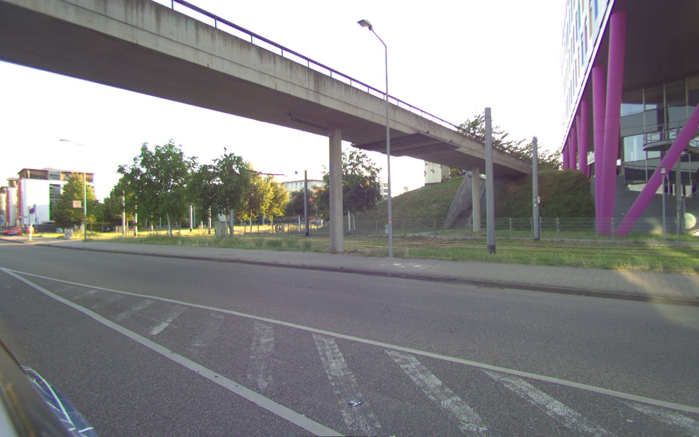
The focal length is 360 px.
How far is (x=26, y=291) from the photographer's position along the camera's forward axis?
8.10 metres

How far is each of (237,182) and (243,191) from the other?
229 centimetres

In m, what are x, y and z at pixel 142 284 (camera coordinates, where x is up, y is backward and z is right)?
(-1.63, -9.09, -5.05)

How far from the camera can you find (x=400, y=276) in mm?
10412

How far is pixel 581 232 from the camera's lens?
26.7 m

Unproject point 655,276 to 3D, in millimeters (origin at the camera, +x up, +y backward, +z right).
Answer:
(-1407, -8826, 7563)

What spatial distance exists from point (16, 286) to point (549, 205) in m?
35.9

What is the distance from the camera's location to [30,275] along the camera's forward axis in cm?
1082

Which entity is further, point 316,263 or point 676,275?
point 316,263

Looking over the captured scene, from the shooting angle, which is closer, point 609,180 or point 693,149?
point 609,180

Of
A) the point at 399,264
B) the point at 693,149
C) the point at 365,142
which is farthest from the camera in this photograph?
the point at 693,149

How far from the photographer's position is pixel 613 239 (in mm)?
21595

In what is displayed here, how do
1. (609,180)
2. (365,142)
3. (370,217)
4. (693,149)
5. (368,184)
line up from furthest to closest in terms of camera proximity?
(370,217)
(368,184)
(693,149)
(609,180)
(365,142)

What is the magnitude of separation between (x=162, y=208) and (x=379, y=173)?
62.0 ft

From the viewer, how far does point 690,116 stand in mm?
27268

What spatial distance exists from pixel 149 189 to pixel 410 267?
23417 millimetres

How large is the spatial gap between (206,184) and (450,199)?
88.6 ft

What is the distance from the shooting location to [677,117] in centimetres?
2795

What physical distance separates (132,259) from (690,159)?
37890mm

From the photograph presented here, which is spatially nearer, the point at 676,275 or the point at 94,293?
the point at 94,293

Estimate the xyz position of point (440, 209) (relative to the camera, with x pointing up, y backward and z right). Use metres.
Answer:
(0.86, -40.33, 10.73)

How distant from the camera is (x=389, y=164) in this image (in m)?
14.3

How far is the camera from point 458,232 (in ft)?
102
